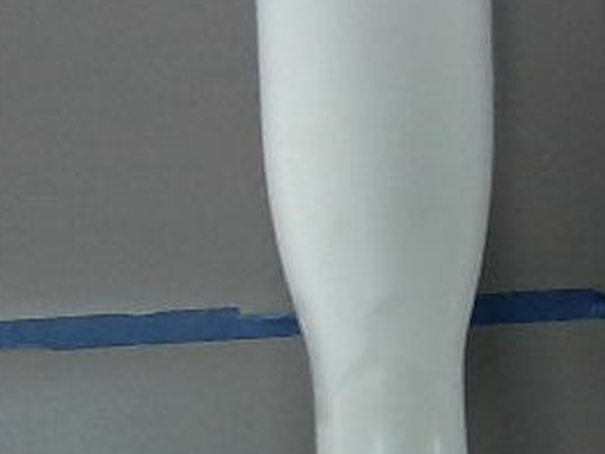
[request] Where along the depth axis is point (28, 35), counting from the camera?
Options: 34.3 cm | 9.2 cm | 14.2 cm | 22.1 cm
[reply] 34.3 cm
[request] From this vantage point, how far off is point (278, 1)?
Options: 9.9 cm | 17.7 cm
[reply] 17.7 cm
[request] How far off is point (118, 83) from point (28, 35)?
Options: 6.6 cm | 3.1 cm
[reply] 3.1 cm
[request] Kindly provide the distance between point (514, 262) and point (1, 384).
Options: 3.9 cm | 8.1 cm | 16.6 cm
[reply] 16.6 cm
[request] Let me know whether point (466, 244) is farther from the camera than 7 cm.
Options: No | Yes
[reply] Yes
[request] What is the Euclidean distance between point (205, 406) and point (466, 244)?
Options: 17.7 cm | 31.3 cm | 10.0 cm | 55.2 cm
[reply] 17.7 cm
[request] Let me know the depth of point (514, 262).
Options: 47.9 cm | 34.2 cm | 24.4 cm
[reply] 34.2 cm
[request] Estimate how far from the lens point (1, 384) is.
Options: 20.8 cm | 32.6 cm | 8.5 cm | 13.3 cm
[reply] 32.6 cm
